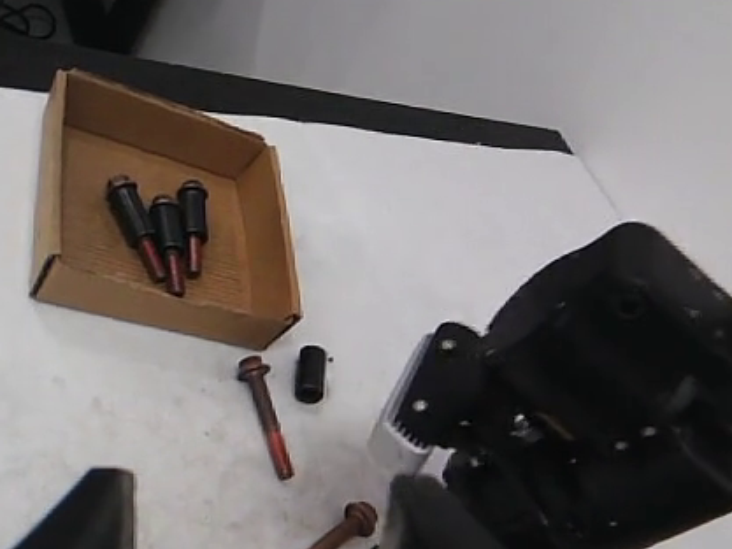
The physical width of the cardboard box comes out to 160 mm.
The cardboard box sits 485 mm from the camera.
